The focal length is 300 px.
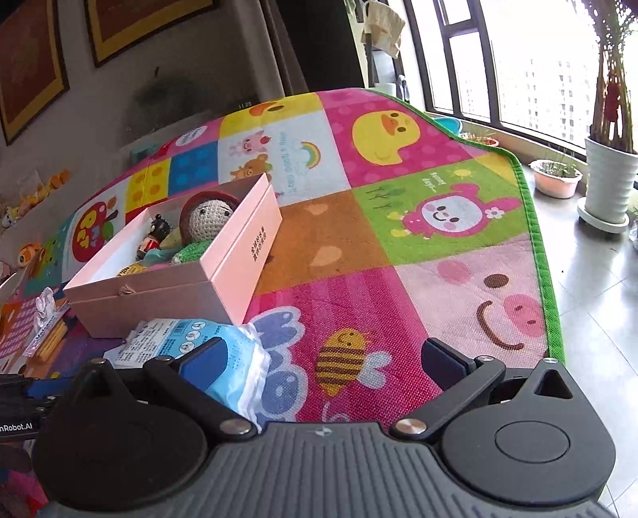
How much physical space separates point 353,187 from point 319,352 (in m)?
0.286

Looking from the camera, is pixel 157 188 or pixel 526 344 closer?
pixel 526 344

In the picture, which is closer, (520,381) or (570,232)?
(520,381)

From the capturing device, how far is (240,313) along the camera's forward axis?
229mm

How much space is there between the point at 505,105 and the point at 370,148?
7.683ft

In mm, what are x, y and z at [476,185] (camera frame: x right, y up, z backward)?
(195, 107, -333)

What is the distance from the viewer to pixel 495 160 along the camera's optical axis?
366mm

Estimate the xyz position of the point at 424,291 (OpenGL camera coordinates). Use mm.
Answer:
(77, -17, -219)

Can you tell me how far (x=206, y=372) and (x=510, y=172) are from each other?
412 mm

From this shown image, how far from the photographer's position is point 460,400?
2.52 inches

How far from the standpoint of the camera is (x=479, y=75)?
1.955 metres

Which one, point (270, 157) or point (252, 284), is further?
point (270, 157)

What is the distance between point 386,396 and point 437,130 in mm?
454

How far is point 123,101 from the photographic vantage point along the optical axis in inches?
40.37

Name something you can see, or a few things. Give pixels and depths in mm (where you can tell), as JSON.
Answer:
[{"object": "blue-and-white packet", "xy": [223, 355]}, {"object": "crochet doll", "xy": [207, 213], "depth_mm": 286}, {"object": "pink box", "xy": [239, 259], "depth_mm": 241}]

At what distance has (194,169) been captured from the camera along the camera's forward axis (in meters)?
0.467

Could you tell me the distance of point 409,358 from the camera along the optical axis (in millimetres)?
172

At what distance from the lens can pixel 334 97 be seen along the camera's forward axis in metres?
0.497
